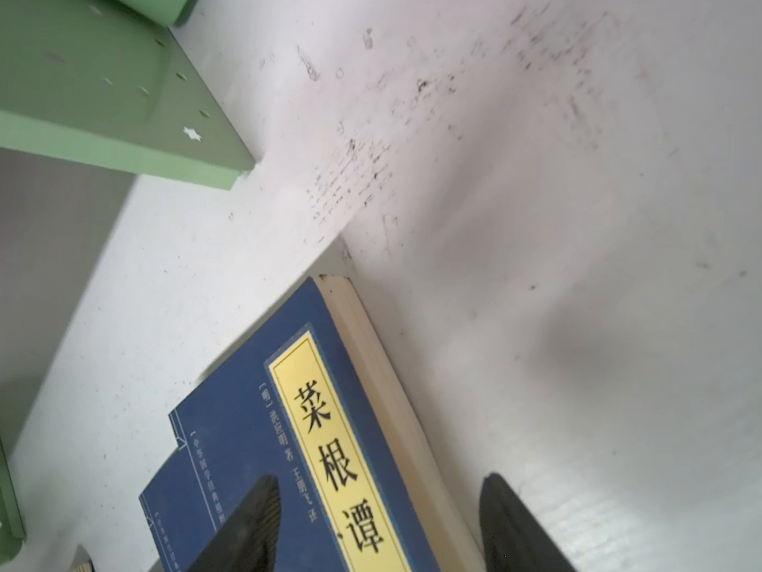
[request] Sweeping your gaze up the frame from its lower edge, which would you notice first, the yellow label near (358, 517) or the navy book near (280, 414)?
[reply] The yellow label.
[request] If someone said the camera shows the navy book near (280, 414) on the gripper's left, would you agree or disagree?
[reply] Agree.
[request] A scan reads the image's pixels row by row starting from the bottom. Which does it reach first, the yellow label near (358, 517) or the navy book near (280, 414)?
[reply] The yellow label.
